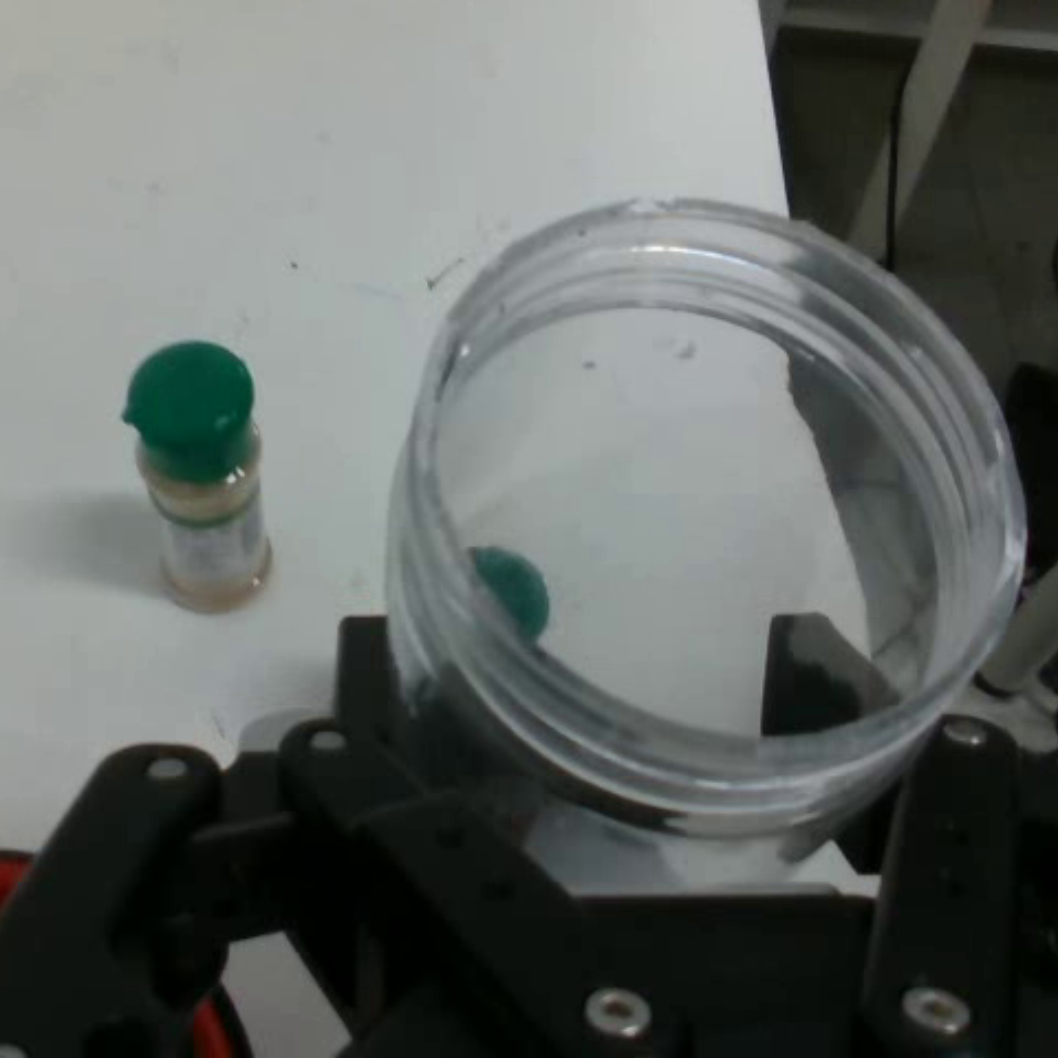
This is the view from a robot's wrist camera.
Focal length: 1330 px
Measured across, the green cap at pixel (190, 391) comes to 4 centimeters.
